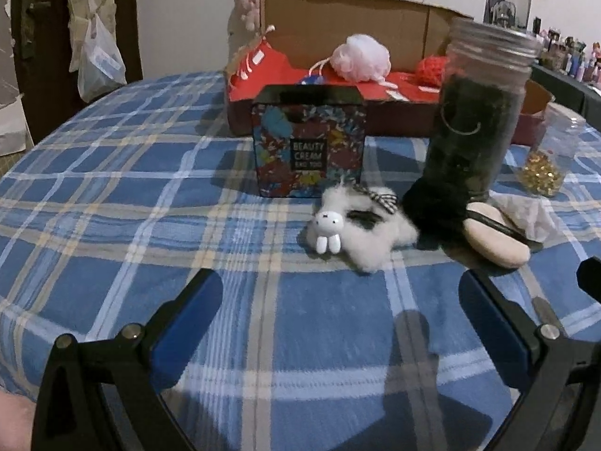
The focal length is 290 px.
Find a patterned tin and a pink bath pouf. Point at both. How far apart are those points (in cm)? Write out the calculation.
Patterned tin: at (310, 145), depth ≈ 17.0 cm
Pink bath pouf: at (362, 57), depth ≈ 38.2 cm
Gap across the image ≈ 17.1 cm
Depth gap = 38.2 - 17.0 = 21.2 cm
Straight-line distance = √(gap across the image² + depth gap²) = √(17.1² + 21.2²) = 27.2 cm
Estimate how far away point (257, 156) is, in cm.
17.2
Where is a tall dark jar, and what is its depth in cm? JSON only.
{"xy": [480, 107], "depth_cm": 15.0}
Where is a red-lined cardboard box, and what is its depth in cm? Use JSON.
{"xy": [386, 18], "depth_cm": 42.2}
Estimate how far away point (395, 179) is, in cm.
21.4
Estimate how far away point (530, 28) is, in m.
1.119
